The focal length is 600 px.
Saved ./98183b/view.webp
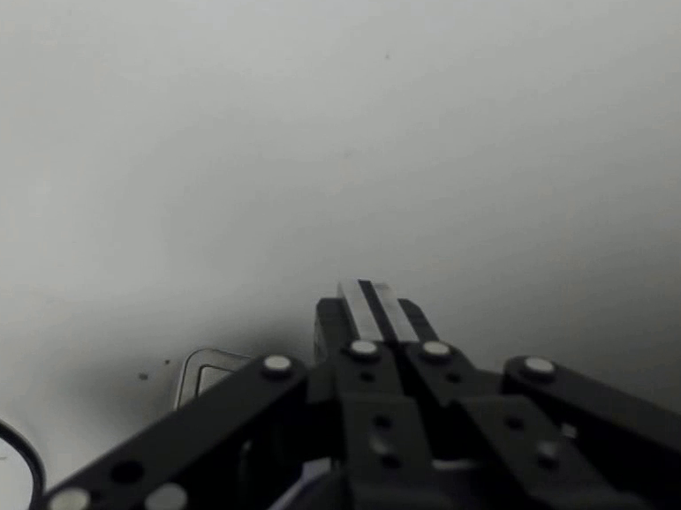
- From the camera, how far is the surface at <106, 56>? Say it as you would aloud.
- Twenty-one centimetres.
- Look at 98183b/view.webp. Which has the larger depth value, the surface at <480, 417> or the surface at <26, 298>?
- The surface at <26, 298>.
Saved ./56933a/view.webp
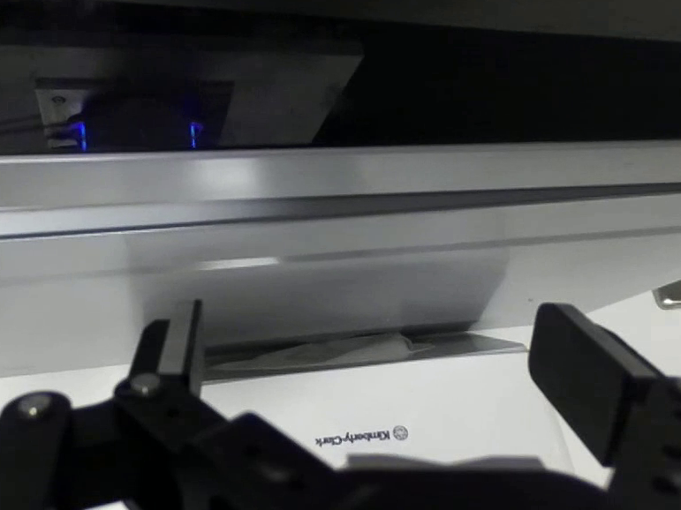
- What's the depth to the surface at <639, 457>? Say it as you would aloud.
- Ten centimetres.
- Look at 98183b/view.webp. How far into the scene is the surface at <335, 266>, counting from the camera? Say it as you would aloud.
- Twenty-eight centimetres.
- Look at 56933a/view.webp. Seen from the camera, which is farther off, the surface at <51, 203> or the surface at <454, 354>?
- The surface at <454, 354>.
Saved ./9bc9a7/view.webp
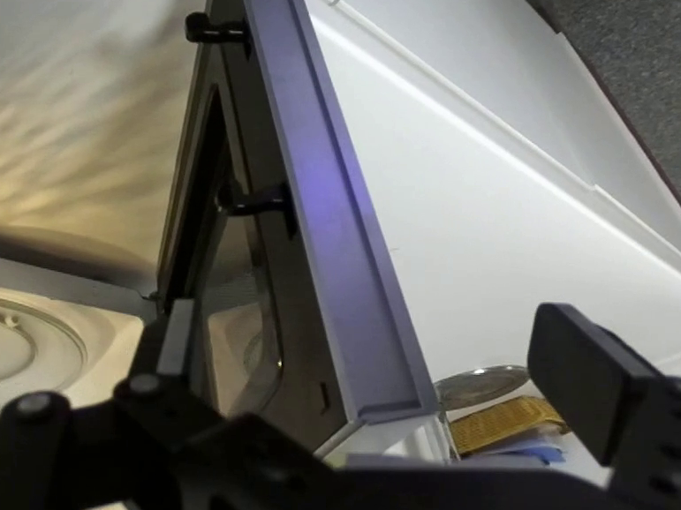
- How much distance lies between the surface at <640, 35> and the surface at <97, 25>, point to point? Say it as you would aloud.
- One hundred eighty-six centimetres.
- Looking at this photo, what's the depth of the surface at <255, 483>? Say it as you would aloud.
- Eight centimetres.
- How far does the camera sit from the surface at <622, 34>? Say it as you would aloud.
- One hundred eighty-one centimetres.
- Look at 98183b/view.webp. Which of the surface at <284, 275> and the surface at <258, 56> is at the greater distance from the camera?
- The surface at <284, 275>.
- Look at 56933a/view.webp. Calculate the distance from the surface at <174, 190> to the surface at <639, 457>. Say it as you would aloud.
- Twelve centimetres.
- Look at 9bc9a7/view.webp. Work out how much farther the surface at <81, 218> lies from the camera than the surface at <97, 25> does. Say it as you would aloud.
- Fourteen centimetres.
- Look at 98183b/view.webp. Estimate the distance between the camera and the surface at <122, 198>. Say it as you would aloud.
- Twenty-five centimetres.
